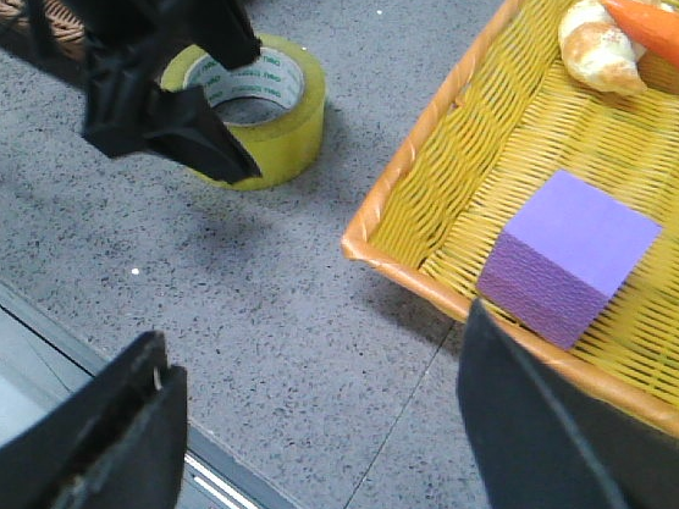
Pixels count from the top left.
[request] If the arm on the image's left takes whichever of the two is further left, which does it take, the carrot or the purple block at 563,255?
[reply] The purple block
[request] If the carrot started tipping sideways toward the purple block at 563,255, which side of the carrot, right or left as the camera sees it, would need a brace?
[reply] Left
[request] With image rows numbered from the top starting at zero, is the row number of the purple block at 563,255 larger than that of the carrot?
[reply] Yes
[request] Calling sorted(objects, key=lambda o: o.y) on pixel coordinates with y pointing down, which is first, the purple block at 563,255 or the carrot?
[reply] The carrot
